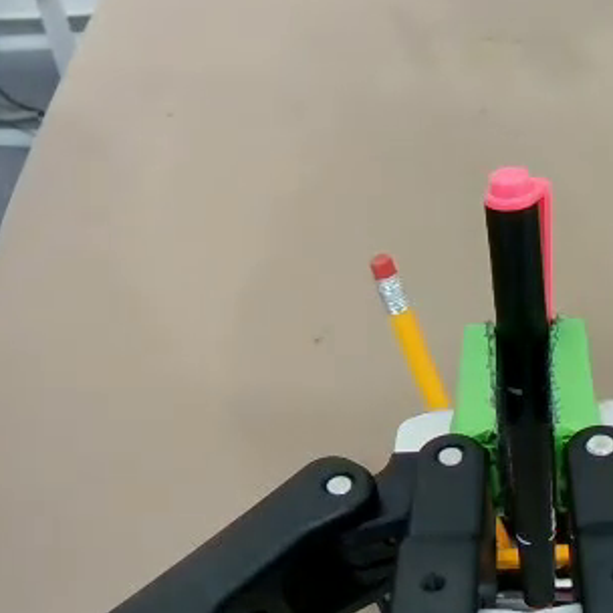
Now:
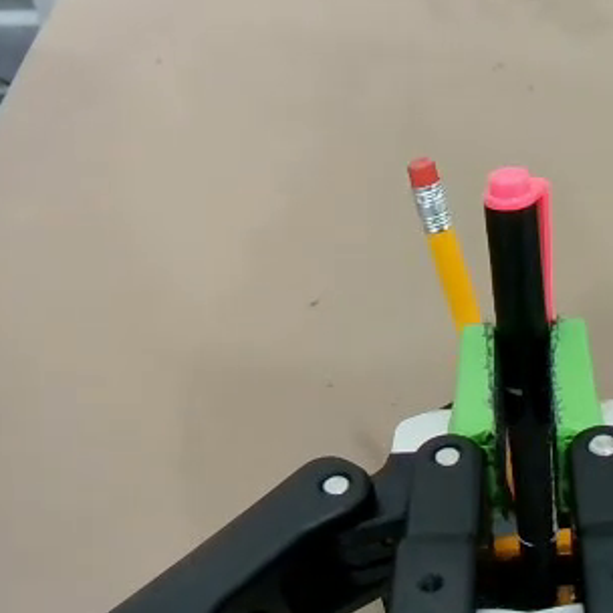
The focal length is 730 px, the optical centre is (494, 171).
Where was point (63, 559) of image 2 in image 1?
[103, 575]
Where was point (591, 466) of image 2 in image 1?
on the gripper
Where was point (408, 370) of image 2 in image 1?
[399, 403]
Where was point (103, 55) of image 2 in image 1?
[118, 114]
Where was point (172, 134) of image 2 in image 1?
[184, 189]
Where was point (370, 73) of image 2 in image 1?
[363, 125]
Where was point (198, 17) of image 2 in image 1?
[203, 73]
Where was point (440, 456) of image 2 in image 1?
on the gripper
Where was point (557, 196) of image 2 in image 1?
hidden
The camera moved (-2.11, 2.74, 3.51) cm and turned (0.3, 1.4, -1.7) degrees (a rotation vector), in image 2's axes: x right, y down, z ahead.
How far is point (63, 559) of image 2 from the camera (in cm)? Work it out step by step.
In image 1: (103, 575)
Lens distortion: too large to triangulate
Depth ≈ 21.9 cm
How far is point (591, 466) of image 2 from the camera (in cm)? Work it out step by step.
In image 1: it moves with the camera, so can't triangulate
Depth ≈ 9.7 cm
